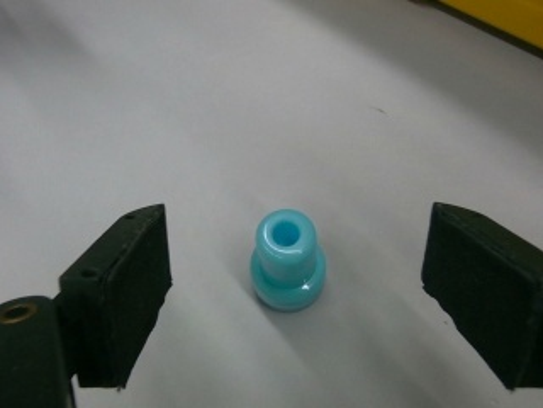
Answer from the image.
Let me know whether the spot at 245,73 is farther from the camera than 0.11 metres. yes
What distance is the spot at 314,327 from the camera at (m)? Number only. 0.126
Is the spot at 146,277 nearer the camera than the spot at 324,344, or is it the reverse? spot at 146,277
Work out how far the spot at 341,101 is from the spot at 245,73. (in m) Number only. 0.053
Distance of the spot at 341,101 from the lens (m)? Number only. 0.178
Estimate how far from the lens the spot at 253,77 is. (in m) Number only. 0.191
